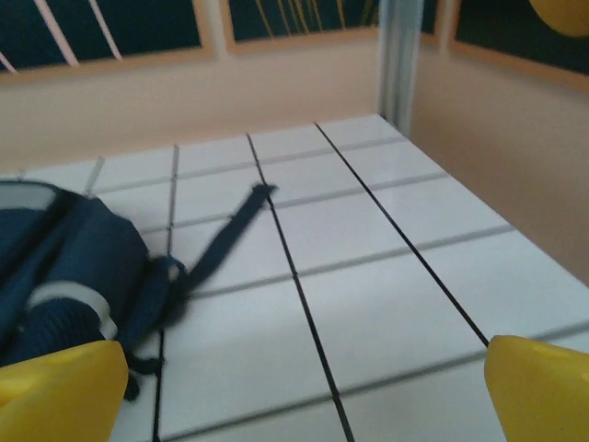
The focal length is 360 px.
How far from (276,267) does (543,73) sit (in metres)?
0.288

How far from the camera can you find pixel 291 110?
1.790 feet

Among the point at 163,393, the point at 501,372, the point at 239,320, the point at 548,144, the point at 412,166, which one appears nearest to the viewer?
the point at 501,372

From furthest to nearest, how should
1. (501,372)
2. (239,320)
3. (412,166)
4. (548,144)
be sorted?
1. (412,166)
2. (548,144)
3. (239,320)
4. (501,372)

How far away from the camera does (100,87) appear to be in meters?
0.476

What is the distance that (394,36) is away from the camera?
500 millimetres

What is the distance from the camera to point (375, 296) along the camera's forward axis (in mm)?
260

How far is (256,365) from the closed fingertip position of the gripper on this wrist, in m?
0.141

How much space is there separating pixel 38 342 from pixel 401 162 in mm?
370

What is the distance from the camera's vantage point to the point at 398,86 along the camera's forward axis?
53.0 centimetres

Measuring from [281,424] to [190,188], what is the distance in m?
0.279

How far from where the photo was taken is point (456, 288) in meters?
0.259

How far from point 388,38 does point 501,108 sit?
216mm

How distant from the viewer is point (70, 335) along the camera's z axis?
0.552ft

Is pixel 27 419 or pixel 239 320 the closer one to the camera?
pixel 27 419

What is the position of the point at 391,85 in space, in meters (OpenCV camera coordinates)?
(0.144, -0.207, 0.535)

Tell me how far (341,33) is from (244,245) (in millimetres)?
361

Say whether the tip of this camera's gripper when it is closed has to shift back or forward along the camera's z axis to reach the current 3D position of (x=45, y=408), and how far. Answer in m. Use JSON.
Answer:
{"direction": "back", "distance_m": 0.027}

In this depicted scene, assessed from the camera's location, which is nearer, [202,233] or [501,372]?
[501,372]

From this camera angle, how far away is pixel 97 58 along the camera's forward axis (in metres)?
0.459

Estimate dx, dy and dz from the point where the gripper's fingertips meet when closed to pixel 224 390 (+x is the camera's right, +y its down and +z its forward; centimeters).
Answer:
(-4.3, 6.2, 11.7)

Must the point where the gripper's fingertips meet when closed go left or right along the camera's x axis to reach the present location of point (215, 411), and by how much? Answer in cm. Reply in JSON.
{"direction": "left", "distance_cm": 4.6}

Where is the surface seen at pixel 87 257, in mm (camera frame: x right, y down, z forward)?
(-120, 19, 209)

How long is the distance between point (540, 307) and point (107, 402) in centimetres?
26.0

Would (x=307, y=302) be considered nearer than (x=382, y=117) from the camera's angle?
Yes

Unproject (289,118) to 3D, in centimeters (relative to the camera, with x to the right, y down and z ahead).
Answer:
(-0.7, -16.1, 55.1)

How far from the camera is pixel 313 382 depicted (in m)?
0.210
